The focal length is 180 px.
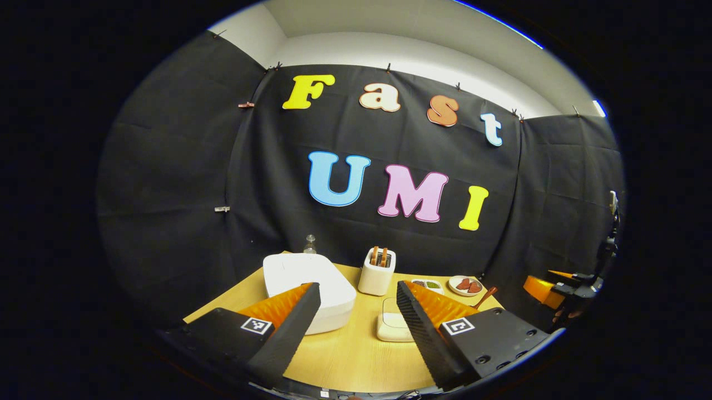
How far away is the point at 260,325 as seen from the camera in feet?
0.20

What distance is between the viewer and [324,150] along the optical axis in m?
0.90

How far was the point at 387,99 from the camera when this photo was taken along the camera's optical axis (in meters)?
0.83

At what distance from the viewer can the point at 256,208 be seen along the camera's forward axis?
92.5 cm

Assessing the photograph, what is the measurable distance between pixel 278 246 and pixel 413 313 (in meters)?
1.04

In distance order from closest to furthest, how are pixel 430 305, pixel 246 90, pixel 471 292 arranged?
1. pixel 430 305
2. pixel 471 292
3. pixel 246 90

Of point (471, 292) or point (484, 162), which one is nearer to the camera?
point (471, 292)

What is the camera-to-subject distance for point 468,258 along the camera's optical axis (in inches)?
35.68

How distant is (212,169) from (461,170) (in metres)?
1.36

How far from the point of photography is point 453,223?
896mm

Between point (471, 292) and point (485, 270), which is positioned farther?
point (485, 270)

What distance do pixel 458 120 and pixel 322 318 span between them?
1166mm

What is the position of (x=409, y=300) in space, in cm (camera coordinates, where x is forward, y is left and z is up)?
(11.0, -3.8, -8.1)

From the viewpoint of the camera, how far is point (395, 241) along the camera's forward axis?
36.64 inches

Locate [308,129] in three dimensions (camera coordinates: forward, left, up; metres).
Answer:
(0.889, 0.282, 0.475)

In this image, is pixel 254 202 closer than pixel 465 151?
No

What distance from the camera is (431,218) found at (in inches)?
35.62

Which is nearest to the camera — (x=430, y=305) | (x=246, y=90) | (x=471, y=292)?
(x=430, y=305)

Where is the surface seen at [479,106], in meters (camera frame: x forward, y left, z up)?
(0.763, -0.763, 0.706)

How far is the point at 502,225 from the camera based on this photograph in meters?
0.85

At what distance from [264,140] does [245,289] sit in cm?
87.7

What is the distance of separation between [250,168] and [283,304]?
3.450ft

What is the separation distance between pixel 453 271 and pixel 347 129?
1132 millimetres
